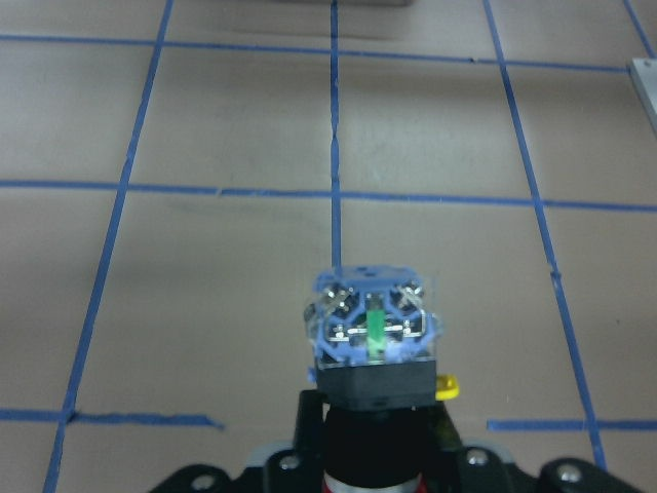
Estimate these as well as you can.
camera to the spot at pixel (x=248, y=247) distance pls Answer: roughly 0.491 m
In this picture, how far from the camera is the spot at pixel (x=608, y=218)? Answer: roughly 0.539 m
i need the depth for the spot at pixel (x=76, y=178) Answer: roughly 0.509 m
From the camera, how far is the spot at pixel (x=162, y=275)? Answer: roughly 0.471 m
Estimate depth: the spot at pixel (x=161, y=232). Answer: roughly 0.490 m
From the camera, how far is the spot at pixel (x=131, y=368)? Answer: roughly 0.434 m
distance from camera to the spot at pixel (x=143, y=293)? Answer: roughly 0.463 m
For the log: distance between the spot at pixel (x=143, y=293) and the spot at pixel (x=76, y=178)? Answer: roughly 0.155 m
